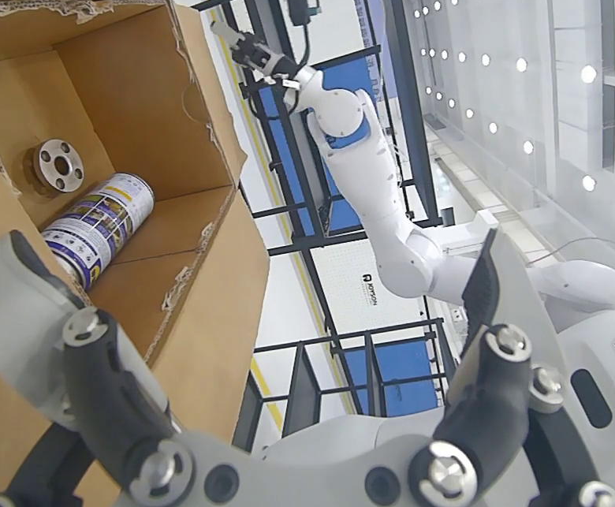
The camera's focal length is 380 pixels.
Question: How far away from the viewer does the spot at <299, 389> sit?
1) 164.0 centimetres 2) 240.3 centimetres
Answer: 1) 164.0 centimetres

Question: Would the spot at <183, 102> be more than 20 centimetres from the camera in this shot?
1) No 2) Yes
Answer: 2) Yes

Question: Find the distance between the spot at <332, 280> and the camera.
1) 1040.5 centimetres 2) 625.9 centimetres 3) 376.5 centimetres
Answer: 3) 376.5 centimetres

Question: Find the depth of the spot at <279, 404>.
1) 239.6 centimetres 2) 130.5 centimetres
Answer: 1) 239.6 centimetres

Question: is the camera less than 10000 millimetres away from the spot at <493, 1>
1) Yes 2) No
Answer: 1) Yes

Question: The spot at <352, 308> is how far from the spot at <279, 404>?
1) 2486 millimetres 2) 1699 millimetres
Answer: 2) 1699 millimetres

